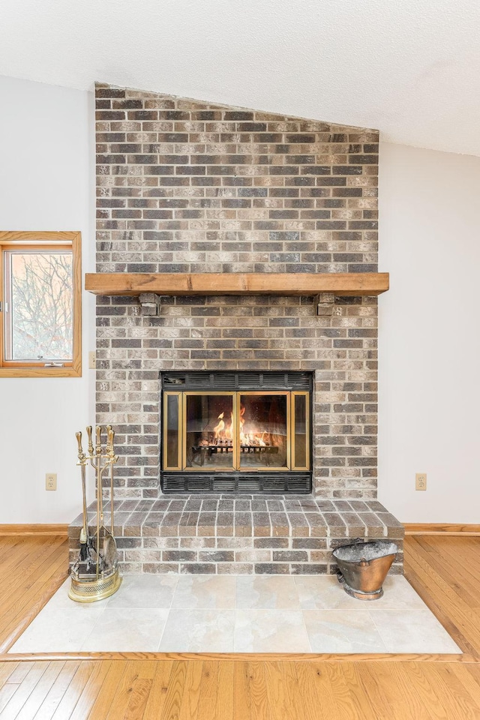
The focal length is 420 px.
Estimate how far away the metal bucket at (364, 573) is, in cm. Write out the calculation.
Endpoints: (332, 552), (397, 552)
True size: about 30.0 cm
Size in the image = 397 - 332 = 65 px
Depth = focal length * true size / size in the image = 420 * 30.0 / 65 = 193.8 cm
